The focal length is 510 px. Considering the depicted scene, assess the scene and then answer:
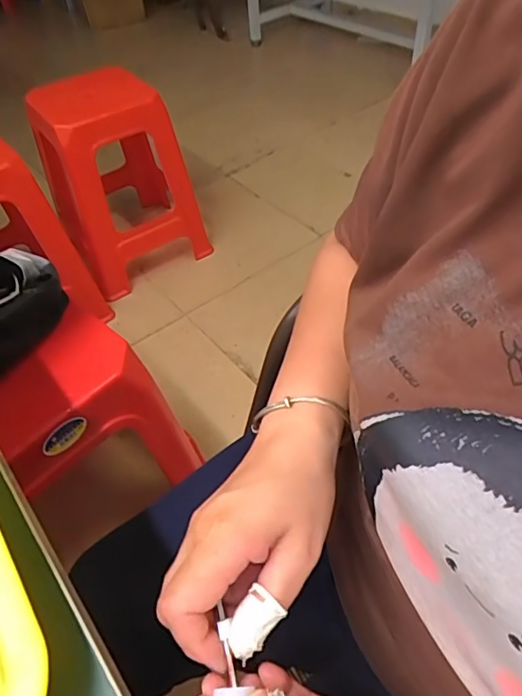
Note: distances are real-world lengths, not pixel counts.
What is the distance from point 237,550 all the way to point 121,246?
1.19 meters

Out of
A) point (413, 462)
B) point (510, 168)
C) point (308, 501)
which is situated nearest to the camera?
point (510, 168)

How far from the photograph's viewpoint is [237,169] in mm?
1773

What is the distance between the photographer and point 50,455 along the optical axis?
0.61 m

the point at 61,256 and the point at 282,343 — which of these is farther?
the point at 61,256

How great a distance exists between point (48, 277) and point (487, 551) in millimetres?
561

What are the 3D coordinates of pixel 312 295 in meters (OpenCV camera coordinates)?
(0.042, -0.043, 0.410)

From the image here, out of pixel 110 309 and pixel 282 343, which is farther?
pixel 110 309

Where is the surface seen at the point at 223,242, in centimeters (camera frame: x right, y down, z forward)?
(-10.9, -31.0, 148.7)

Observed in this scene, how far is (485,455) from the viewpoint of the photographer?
0.22 metres

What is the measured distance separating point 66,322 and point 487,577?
60.6cm

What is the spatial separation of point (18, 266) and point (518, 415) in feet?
1.94

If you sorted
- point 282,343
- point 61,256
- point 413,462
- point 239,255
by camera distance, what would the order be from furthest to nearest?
point 239,255 → point 61,256 → point 282,343 → point 413,462

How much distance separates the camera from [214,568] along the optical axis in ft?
0.81

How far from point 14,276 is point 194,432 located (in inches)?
21.50

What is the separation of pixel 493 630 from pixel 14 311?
0.55m

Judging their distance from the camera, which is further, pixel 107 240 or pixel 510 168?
pixel 107 240

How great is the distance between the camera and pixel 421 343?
25.1cm

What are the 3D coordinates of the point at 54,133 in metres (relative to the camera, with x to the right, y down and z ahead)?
(-0.474, -0.494, 1.166)

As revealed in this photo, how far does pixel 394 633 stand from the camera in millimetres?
328

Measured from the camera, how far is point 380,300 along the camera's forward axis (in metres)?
0.27

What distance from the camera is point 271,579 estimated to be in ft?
0.86

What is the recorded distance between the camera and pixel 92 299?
1.33m
